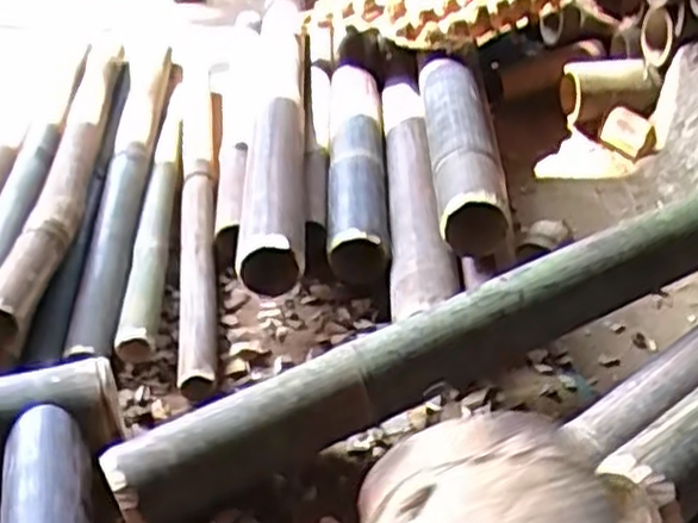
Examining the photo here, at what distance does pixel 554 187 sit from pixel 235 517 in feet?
1.946

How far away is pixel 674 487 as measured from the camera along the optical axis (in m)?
0.566

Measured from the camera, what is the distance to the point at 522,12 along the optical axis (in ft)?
3.741

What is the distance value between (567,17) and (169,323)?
0.757 m

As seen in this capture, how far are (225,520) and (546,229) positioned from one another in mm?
448

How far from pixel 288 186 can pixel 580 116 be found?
454mm

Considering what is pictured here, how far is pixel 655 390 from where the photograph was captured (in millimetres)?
683

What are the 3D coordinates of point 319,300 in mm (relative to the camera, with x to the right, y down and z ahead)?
(-30, 41, 873)

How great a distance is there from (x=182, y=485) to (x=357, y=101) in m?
0.666

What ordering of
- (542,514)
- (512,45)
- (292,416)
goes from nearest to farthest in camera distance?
(542,514) → (292,416) → (512,45)

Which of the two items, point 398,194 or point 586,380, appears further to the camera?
point 398,194

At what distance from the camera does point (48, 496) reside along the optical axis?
591mm

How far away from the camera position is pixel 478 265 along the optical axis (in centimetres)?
81.0

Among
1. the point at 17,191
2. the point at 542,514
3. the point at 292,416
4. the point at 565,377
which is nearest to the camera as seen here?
the point at 542,514

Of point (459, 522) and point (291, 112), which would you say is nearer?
point (459, 522)

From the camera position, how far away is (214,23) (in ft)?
4.421

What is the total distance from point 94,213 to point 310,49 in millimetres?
460

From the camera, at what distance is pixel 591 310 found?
2.474 feet

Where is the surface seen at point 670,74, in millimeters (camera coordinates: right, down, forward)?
(411, -239, 1089)

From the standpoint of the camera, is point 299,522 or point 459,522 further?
point 299,522

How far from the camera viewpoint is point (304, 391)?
0.660m

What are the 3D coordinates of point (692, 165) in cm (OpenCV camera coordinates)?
(41.7, -11.7, 103.2)

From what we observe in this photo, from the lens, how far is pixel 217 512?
0.657 m
